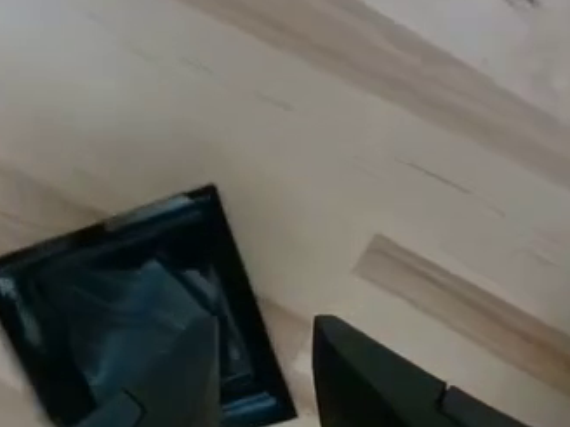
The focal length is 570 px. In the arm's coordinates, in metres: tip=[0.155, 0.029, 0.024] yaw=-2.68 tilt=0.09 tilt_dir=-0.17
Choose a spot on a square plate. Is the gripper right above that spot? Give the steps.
Square plate: at (115, 313)
Spot straight below the gripper: (277, 280)
Gap right in the picture ≈ -0.040 m
Gap up in the picture ≈ -0.006 m
Picture right, in the arm's axes = (cos(yaw), sin(yaw)) = (cos(-2.68), sin(-2.68)) = (-0.895, -0.445)
Picture up, in the arm's axes = (-sin(yaw), cos(yaw)) = (0.445, -0.895)
Move = gap right · picture right + gap up · picture up = -0.040 · (-0.895, -0.445) + (-0.006) · (0.445, -0.895) = (0.033, 0.023) m
Goal = tip + move = (0.155, 0.029) + (0.033, 0.023) = (0.188, 0.052) m
Length of the move = √(0.033² + 0.023²) = 0.040 m
Lined up (within 0.02 m)? 0.040 ≥ 0.02, so no
